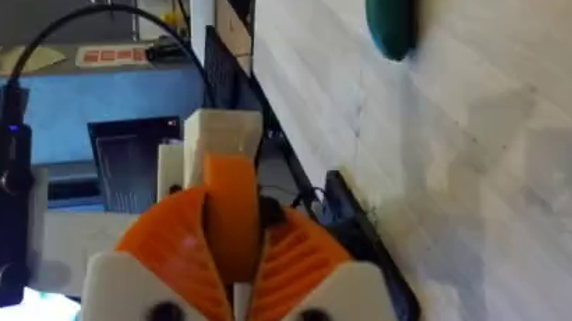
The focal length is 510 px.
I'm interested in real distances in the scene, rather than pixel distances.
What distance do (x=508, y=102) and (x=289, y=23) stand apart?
442 millimetres

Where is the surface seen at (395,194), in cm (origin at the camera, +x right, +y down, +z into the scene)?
(8.8, 2.8, 42.9)

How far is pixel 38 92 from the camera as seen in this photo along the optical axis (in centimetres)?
305.0

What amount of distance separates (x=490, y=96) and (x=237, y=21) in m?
1.380

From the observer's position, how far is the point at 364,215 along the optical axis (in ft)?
1.611

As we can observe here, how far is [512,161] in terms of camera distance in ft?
0.962

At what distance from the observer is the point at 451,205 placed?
353mm

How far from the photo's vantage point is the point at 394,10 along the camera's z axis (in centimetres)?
37.2

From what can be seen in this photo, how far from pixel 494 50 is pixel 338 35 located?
243 mm

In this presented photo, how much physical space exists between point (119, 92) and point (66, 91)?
12.80 inches

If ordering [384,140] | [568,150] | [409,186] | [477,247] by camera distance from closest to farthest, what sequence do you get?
[568,150]
[477,247]
[409,186]
[384,140]

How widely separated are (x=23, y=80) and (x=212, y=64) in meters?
2.397

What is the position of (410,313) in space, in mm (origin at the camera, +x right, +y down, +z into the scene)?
(96, 119, 405)

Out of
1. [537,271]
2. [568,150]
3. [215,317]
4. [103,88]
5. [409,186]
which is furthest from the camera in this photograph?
[103,88]

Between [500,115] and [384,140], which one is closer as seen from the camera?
[500,115]

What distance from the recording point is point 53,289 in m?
0.325

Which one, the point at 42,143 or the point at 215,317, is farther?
the point at 42,143

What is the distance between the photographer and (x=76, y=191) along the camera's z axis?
3.287 metres

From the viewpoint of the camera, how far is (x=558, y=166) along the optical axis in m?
0.262

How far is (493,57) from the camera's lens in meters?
0.303

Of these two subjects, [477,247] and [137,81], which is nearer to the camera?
[477,247]

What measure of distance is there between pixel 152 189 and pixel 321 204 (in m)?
1.541

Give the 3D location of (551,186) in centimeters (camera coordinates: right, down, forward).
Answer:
(13.0, 1.3, 26.7)
